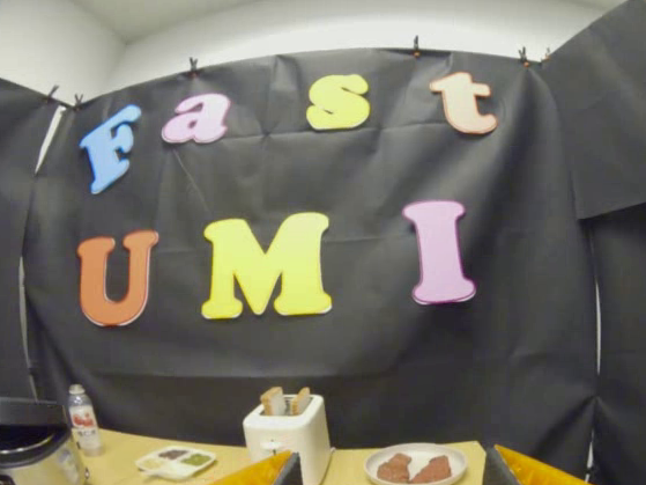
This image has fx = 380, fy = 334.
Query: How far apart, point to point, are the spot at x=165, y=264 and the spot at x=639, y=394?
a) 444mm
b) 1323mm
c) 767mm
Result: b
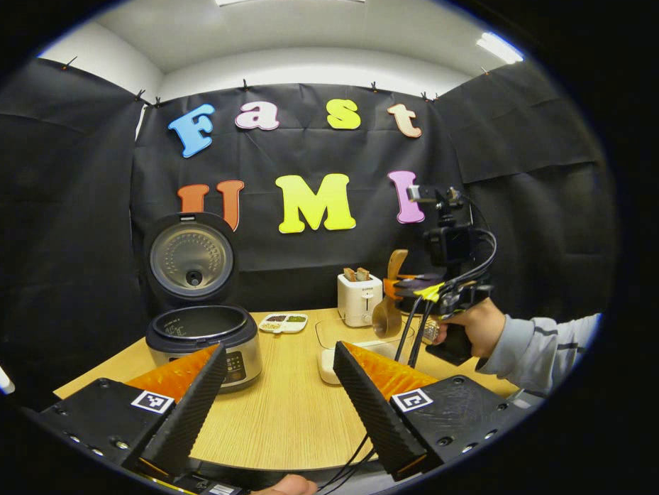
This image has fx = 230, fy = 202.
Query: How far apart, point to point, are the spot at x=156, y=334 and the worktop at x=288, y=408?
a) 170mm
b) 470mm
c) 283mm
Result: c
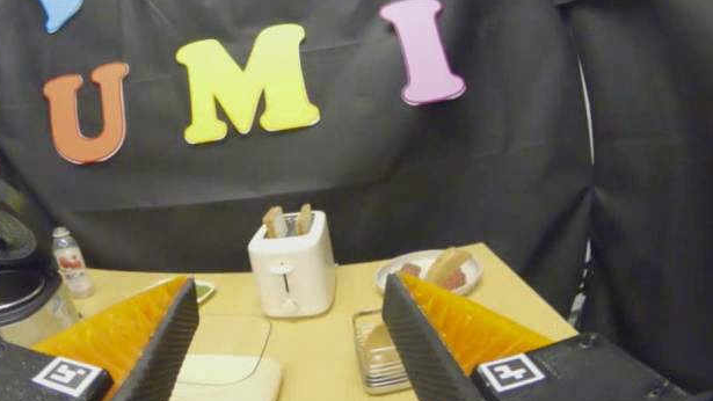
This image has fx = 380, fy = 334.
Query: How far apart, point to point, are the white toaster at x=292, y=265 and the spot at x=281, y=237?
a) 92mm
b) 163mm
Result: a
